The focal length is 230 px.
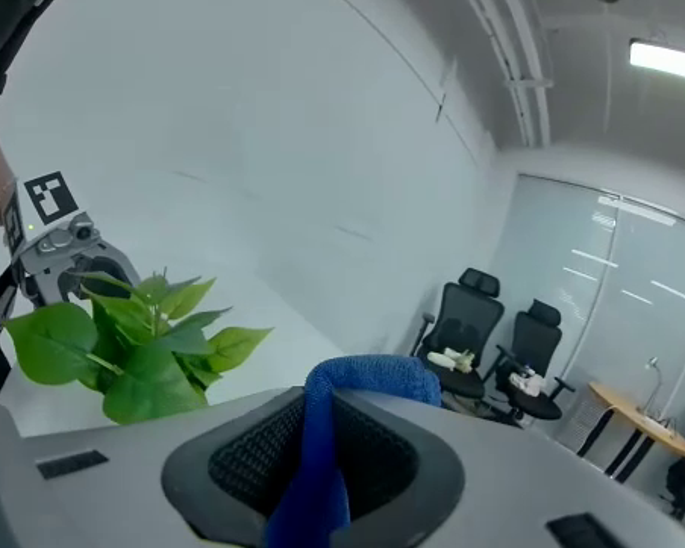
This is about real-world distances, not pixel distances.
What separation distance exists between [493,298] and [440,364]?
72.6 centimetres

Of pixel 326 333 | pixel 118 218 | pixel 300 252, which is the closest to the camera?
pixel 118 218

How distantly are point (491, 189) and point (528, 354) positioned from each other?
167.2 centimetres

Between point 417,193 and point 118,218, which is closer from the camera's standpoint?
point 118,218

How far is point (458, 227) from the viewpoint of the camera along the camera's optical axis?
1969mm

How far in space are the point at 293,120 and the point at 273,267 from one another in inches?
24.07

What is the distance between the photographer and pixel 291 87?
2.430ft

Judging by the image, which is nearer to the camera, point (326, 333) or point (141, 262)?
point (141, 262)

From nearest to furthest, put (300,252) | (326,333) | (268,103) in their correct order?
(268,103) < (300,252) < (326,333)

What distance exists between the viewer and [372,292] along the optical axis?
1.46 m

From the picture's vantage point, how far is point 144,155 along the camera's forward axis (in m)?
0.52

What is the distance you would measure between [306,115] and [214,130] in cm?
38.0

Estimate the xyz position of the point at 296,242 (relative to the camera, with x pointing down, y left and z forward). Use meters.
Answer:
(-0.137, 0.203, 0.991)

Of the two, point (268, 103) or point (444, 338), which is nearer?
point (268, 103)

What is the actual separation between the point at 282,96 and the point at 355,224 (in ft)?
2.24

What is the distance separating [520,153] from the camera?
6.502 feet

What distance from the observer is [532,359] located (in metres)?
1.62

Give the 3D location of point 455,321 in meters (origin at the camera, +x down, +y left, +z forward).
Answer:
(0.379, -0.902, 1.733)

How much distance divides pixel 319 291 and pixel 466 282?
131.5 cm

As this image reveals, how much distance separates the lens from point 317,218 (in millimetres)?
1020

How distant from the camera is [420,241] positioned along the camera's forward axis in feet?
5.31

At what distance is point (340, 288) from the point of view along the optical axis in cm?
126.0

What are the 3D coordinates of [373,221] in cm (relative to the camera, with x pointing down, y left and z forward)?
(-29.0, -17.4, 125.6)
